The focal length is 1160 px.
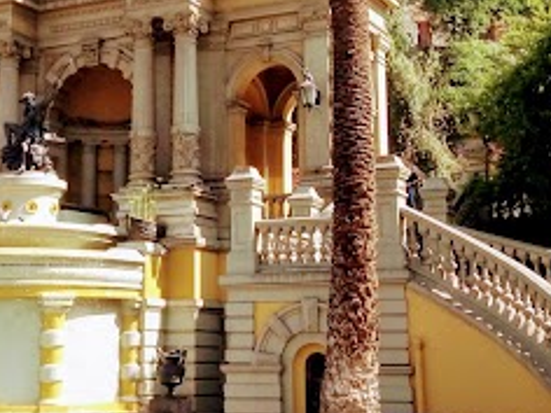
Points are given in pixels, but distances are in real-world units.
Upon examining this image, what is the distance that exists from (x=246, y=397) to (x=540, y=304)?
5.49 meters

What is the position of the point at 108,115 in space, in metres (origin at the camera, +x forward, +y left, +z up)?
(30.81, 4.48, 2.44)

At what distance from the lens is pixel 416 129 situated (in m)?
38.9

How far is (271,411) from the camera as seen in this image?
66.6ft

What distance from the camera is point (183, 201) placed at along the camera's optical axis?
2315 cm

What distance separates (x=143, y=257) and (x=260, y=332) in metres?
2.72

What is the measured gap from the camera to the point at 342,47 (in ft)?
56.9

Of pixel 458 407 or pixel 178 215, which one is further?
pixel 178 215

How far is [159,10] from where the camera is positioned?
26051mm

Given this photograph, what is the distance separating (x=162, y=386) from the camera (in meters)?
21.6

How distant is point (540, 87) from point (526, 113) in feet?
2.07

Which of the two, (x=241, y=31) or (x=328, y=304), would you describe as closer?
(x=328, y=304)

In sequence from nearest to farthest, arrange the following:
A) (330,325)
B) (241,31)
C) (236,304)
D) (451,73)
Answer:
1. (330,325)
2. (236,304)
3. (241,31)
4. (451,73)

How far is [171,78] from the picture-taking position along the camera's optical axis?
2659 centimetres

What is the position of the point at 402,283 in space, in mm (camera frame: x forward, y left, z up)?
(19528, -2085, -1261)

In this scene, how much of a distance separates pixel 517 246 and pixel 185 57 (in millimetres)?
9224

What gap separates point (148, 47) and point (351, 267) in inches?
441

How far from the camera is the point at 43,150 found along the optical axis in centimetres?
2303

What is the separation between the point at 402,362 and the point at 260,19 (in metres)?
10.0

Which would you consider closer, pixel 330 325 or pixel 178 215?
pixel 330 325

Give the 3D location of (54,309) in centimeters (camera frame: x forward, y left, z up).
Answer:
(1979, 379, -176)

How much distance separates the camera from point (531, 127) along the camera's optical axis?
25.3m

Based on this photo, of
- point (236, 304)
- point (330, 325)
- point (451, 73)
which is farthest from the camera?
point (451, 73)
